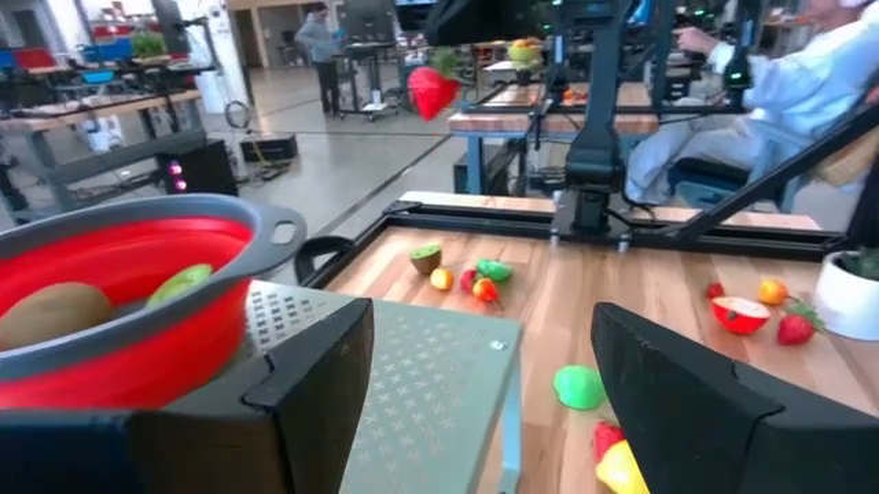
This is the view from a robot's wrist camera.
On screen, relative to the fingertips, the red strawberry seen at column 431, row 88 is higher.
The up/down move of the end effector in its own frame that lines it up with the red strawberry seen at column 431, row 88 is 5.6 centimeters up.
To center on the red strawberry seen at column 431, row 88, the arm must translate left.
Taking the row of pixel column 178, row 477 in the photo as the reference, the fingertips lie above it.
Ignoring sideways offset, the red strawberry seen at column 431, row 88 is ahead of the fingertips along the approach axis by 21.5 centimeters.
